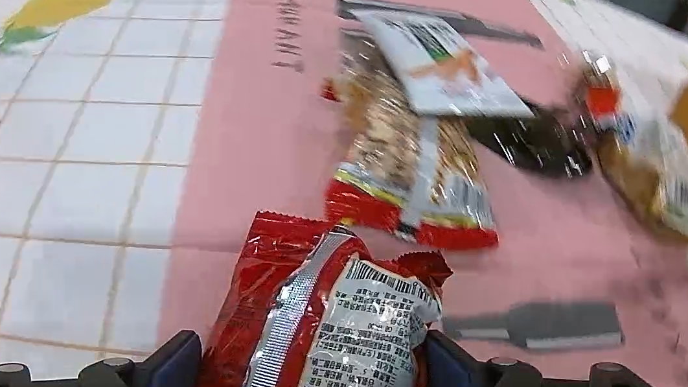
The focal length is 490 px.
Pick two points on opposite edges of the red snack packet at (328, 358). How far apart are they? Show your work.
Physical size ≈ 6.1 cm
Edges: (209, 342), (425, 372)
Size in pixels = √((425 − 209)² + (372 − 342)²) = 218 px
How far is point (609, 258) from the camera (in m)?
0.219
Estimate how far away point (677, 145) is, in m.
0.225
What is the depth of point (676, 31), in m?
1.378
